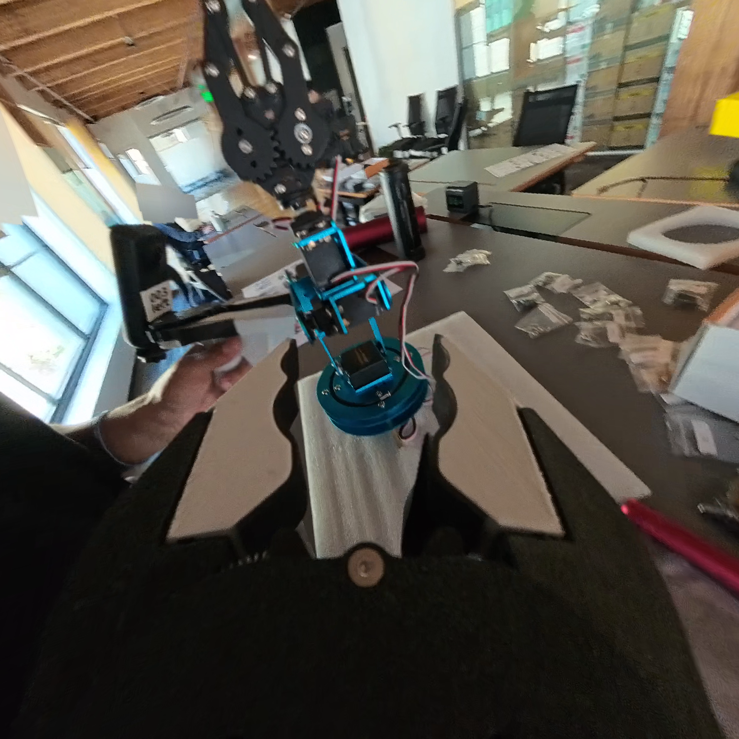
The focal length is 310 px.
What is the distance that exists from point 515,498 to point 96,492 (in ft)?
1.140

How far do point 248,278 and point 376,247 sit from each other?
53.49 inches

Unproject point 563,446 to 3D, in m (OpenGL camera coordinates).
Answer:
(0.049, -0.020, -0.079)

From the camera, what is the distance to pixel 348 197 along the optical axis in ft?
9.935

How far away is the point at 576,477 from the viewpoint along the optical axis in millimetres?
71

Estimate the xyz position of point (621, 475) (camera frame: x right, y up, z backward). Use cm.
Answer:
(21.2, -8.9, -26.0)

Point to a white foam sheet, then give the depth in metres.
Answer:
[351, 480], 0.335 metres

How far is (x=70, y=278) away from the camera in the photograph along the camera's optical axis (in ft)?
12.225

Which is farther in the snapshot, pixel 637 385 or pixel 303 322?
pixel 637 385

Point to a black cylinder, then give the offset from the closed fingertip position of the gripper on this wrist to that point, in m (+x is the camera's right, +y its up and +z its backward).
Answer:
(402, 208), offset (0.063, 0.291, -0.436)

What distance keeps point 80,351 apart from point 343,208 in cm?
331.8

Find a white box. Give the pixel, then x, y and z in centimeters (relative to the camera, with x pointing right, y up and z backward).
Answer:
[711,368], at (28.1, 0.1, -25.5)

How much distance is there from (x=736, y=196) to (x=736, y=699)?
133.6cm

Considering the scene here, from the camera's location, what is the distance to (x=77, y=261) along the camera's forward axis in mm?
3830

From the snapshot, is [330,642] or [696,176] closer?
[330,642]

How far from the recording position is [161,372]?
302.2 cm

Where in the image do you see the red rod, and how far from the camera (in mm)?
[679,547], 209 mm

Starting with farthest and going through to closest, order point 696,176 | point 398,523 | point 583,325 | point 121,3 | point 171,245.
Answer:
point 121,3
point 171,245
point 696,176
point 583,325
point 398,523

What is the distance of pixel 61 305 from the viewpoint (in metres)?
3.268

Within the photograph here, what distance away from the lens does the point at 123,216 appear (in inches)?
194.44

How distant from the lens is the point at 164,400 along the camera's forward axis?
0.295 meters
